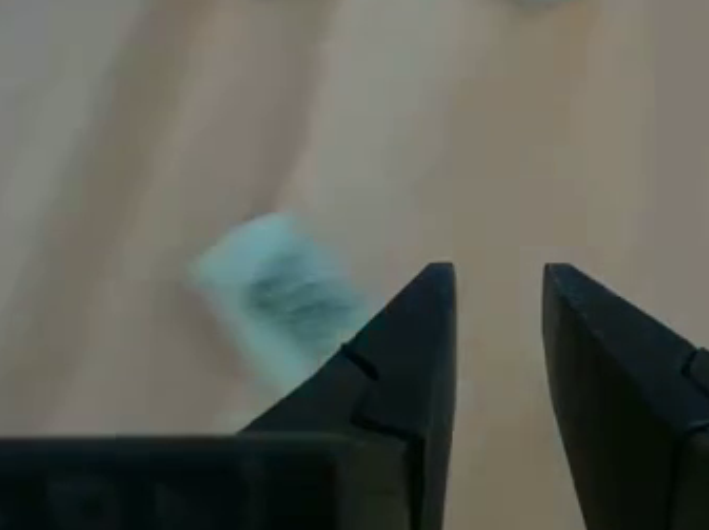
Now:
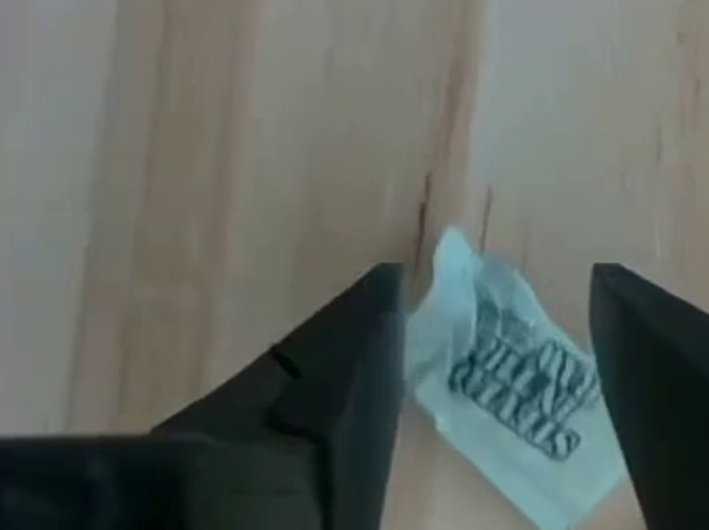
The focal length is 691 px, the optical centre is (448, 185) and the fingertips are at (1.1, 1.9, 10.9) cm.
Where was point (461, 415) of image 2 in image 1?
[259, 330]
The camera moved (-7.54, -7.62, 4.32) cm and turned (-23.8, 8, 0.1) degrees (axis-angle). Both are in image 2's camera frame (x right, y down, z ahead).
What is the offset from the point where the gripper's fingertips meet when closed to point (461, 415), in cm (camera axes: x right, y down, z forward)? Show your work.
Same point in image 1: (259, 330)
Lens distortion: small
With the camera's turn undone = (259, 330) rotated by (23.8, -8, -0.1) degrees = (149, 39)
Parallax in y = 39 - 415 = -376 px
Pixels from centre = 39 - 185 = -146 px
Depth = (focal length * move down - pixels from centre * move ahead) / parallax = (691 * (-7.62) - (-146) * 4.32) / (-376) = (-5265.42 - (-630.72)) / (-376) = -4634.7 / (-376) = 12.3 cm
Right of the camera = (x - centre x) * depth / focal length = (461 - 448) * 12.3 / 691 = 0.2 cm
Down from the camera = (y - centre y) * depth / focal length = (415 - 185) * 12.3 / 691 = 4.1 cm
Offset = (right, down, depth) - fingertips = (0.2, 4.1, 12.3) - (1.1, 1.9, 10.9) = (-0.9, 2.2, 1.4) cm
Between the fingers? no
